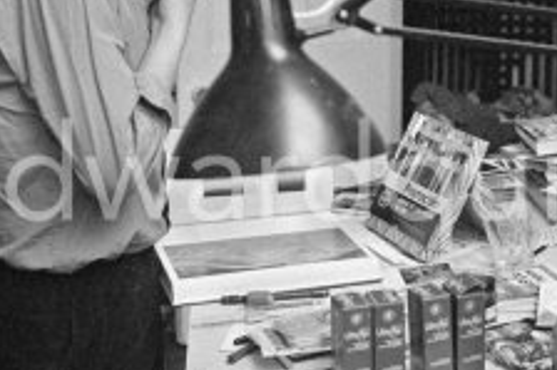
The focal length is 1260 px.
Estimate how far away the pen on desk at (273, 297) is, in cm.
212.7
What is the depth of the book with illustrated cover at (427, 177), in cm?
233.2
